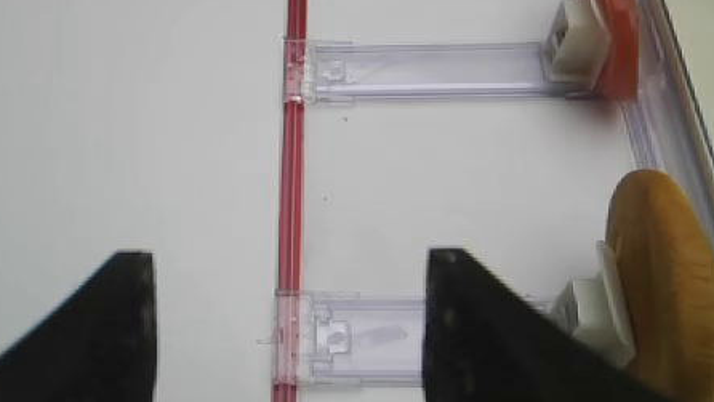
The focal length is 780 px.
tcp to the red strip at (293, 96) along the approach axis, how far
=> 0.277m
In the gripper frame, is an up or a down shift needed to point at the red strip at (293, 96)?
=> down
